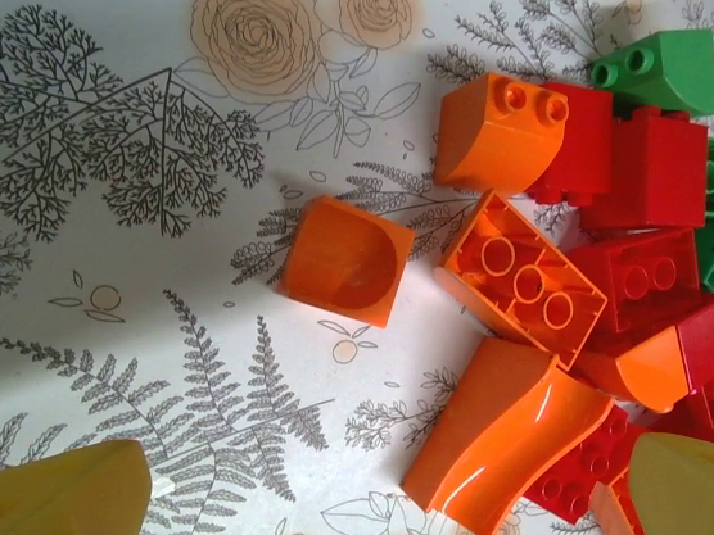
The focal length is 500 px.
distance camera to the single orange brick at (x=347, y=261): 0.156 m.
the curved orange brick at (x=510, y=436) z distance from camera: 0.161 m.
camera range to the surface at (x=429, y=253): 0.177 m.
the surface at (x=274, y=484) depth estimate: 0.160 m.
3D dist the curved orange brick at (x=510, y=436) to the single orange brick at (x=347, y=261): 0.079 m.
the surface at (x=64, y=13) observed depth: 0.137 m.
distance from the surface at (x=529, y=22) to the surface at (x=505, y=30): 0.012 m.
